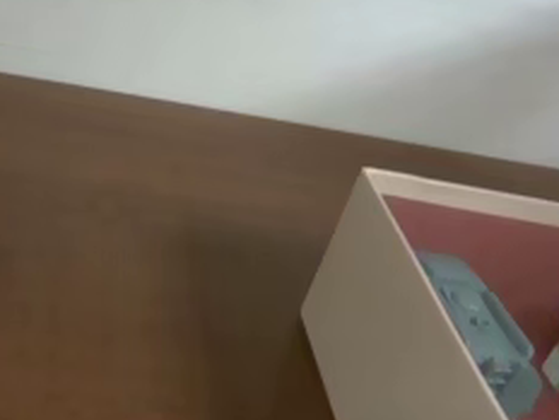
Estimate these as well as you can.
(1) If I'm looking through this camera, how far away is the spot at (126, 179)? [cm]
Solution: 49.9 centimeters
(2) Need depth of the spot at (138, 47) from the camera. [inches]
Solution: 23.8 inches
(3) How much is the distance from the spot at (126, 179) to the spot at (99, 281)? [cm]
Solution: 11.4 centimeters
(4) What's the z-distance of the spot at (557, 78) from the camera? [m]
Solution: 0.707 meters
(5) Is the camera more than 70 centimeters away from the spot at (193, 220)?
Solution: no
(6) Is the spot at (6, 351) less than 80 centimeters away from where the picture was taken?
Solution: yes
